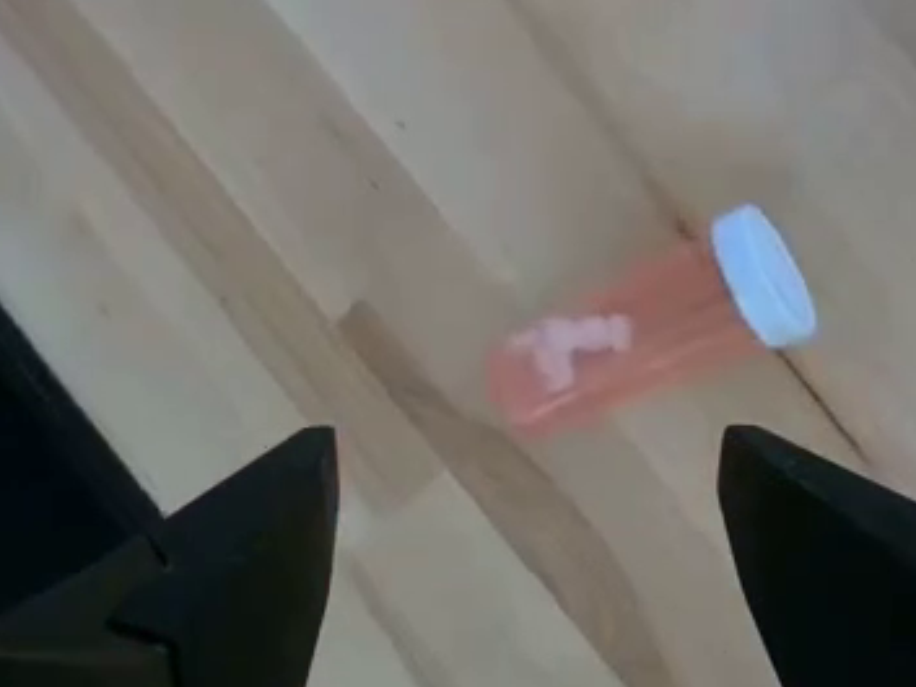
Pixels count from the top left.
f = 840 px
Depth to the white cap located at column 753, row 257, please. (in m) Maybe 0.151 metres.
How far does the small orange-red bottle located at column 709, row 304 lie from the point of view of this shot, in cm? It's about 16.8 centimetres away.
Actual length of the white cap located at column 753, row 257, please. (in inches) That's around 1.1 inches.
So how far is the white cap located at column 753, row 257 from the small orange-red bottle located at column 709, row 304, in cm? roughly 1.9 centimetres
